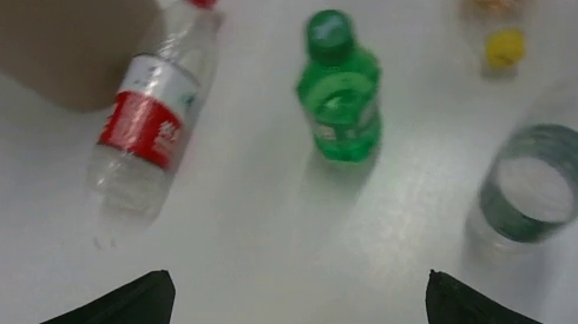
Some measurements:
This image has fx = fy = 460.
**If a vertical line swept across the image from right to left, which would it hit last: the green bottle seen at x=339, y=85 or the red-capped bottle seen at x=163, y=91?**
the red-capped bottle

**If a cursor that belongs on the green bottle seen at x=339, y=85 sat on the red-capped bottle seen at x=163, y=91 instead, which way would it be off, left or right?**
left

